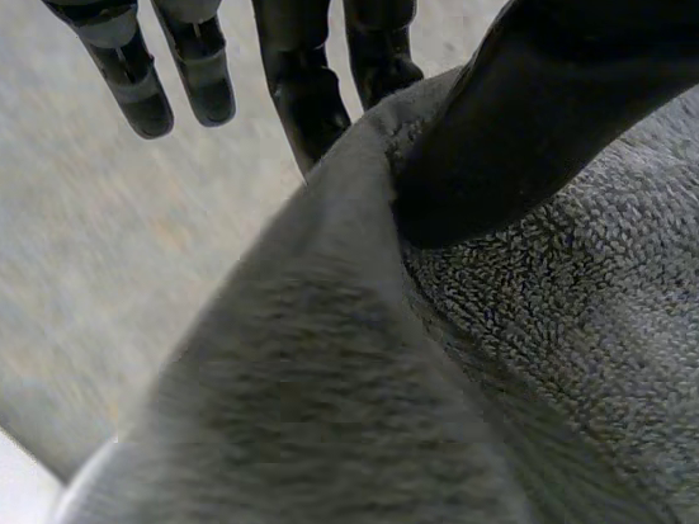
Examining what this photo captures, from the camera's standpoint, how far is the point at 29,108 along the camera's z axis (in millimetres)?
493

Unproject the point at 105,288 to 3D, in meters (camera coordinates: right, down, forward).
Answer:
(-0.263, 0.029, 0.543)

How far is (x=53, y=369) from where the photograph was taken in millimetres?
542

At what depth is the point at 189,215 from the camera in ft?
1.826

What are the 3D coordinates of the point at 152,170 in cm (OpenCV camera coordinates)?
(-21.0, -9.8, 53.7)

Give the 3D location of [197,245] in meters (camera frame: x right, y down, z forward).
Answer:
(-0.171, -0.019, 0.565)

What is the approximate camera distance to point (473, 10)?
61.7 centimetres

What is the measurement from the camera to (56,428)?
1.814ft

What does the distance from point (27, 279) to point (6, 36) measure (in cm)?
23.6

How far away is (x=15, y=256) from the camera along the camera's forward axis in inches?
20.18

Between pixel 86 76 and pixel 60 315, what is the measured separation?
249 mm

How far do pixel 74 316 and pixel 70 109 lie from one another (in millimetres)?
215

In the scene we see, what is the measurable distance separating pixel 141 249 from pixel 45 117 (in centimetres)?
15.8

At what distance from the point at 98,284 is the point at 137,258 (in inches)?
1.94

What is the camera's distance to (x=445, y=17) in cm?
60.7

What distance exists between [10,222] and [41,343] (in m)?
0.130

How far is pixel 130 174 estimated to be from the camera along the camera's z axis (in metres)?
0.531

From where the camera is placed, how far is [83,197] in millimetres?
521
